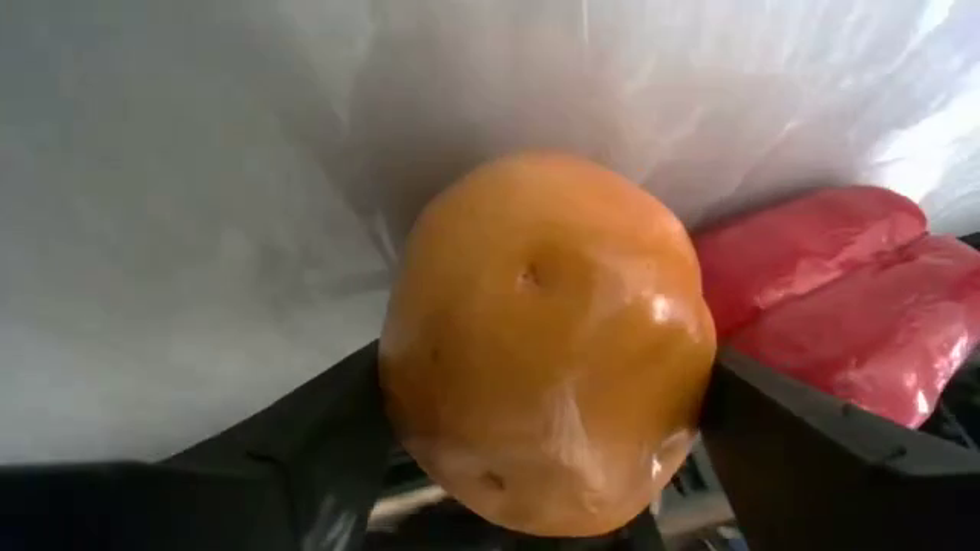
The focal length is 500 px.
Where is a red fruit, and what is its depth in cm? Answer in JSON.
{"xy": [842, 306], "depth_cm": 11.9}
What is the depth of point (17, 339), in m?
0.107
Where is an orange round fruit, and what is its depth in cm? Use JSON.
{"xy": [545, 337], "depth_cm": 7.5}
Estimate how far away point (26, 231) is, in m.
0.087
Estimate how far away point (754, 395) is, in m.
0.081
